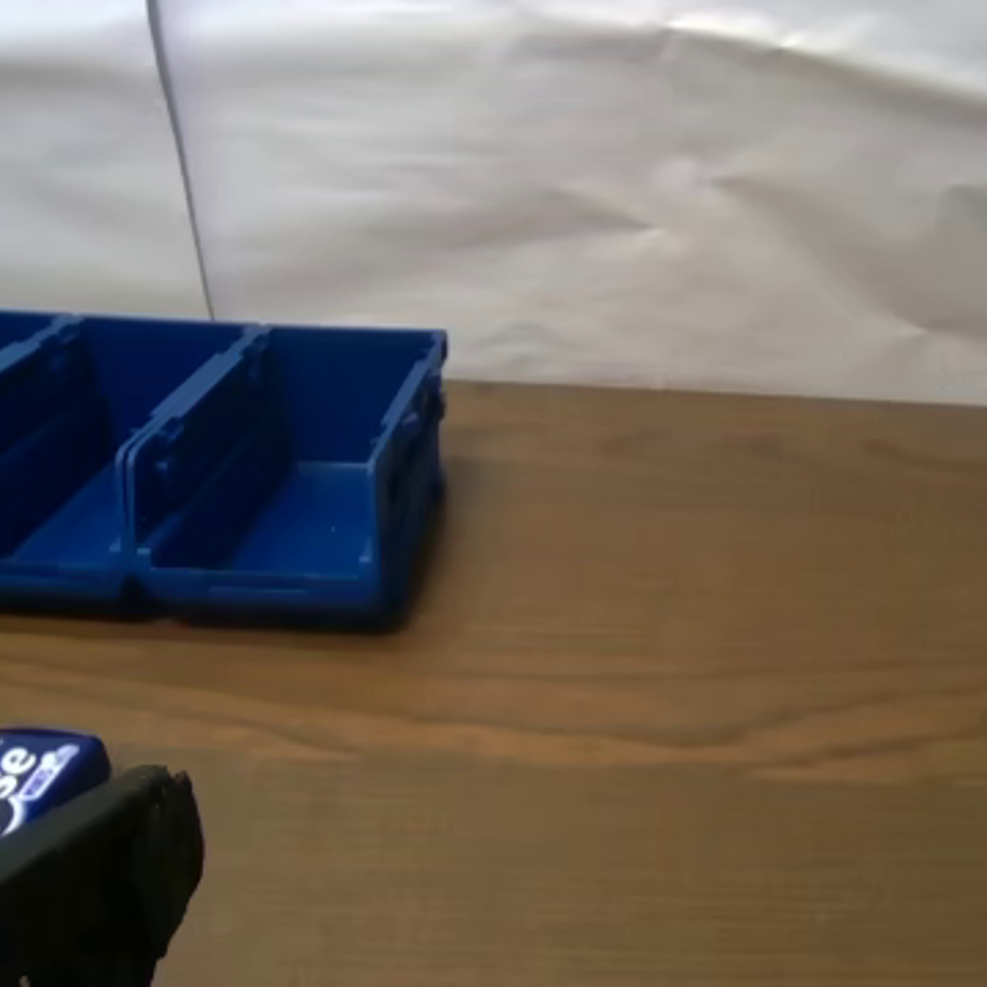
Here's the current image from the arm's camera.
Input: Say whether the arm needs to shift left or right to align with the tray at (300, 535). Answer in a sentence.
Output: To grasp the tray at (300, 535), the jaws have to slide left.
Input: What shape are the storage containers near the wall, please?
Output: They are box-shaped, with open tops and low fronts.
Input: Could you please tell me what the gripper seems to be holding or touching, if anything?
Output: The black gripper finger at the lower left appears to be against a dark blue item with white lettering, though most of it is out of view.
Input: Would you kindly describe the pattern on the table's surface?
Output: It has a brown wood-grain pattern with darker wavy lines.
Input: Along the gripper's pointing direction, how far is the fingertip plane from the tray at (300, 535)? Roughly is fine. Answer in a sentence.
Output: The tray at (300, 535) lies ahead of the gripper tips, along the gripper axis, by 27 centimeters.
